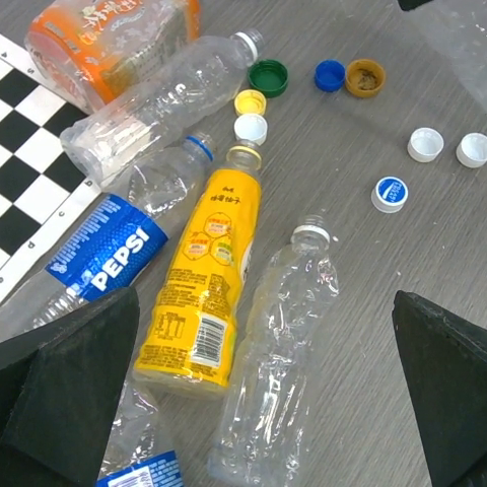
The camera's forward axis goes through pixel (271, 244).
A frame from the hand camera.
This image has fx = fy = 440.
### Taking the point where the gripper's fingers meet when closed as the origin, give the x, y, z location of the bottle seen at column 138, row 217 in centimetres along the camera axes, x forward, y left, z up.
[18.6, 9.9, 3.9]

